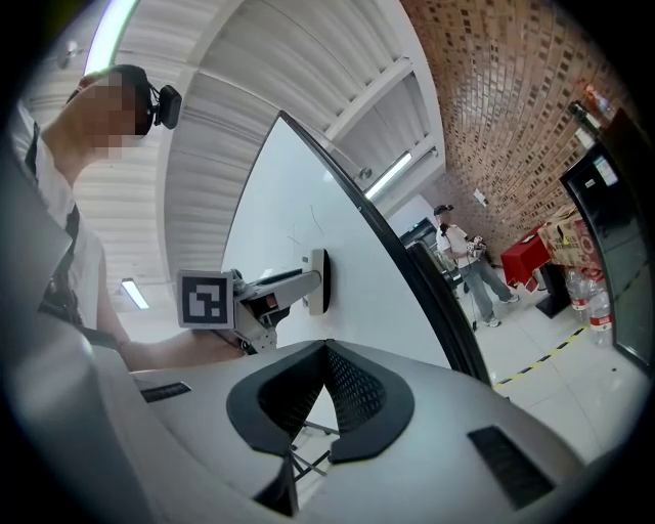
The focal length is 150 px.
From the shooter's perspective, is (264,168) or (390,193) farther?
(390,193)

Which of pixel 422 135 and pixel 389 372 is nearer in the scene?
pixel 389 372

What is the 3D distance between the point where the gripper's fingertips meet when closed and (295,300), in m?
0.119

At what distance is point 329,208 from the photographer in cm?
27.0

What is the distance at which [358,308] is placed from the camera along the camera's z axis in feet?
0.789

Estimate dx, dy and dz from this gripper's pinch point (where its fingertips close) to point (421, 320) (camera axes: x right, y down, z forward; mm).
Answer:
(126, 25, 70)

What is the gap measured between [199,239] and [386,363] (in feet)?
9.021

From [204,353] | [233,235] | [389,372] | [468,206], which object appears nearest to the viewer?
[389,372]

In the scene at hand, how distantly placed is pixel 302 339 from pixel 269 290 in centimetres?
21.6

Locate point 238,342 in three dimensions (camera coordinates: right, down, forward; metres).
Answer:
(-0.116, 0.105, 0.171)

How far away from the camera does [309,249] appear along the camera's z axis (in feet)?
1.016

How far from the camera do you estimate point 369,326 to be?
8.99 inches

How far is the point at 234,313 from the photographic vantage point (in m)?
0.165

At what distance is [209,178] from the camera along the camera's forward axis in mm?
1336

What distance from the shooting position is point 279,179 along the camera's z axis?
0.379 m

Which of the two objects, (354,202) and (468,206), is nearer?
(354,202)

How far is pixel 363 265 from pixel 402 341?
0.124m

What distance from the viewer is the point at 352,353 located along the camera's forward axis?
0.088m

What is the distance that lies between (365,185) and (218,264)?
122.48 inches

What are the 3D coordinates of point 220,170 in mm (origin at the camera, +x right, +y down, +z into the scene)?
(-1174, -980, 1339)

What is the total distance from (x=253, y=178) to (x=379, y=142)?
7.098 feet

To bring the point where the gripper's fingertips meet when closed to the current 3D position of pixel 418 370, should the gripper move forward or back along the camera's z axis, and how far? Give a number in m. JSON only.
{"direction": "back", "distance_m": 0.043}

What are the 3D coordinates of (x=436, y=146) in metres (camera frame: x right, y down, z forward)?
(1.798, -1.910, 1.940)

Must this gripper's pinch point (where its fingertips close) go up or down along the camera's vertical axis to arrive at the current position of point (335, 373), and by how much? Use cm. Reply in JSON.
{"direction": "down", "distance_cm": 2.2}

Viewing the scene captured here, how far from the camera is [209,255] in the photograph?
2.323 m

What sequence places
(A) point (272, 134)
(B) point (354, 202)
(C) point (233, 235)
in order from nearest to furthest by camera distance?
(B) point (354, 202) → (A) point (272, 134) → (C) point (233, 235)

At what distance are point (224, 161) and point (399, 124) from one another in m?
2.300
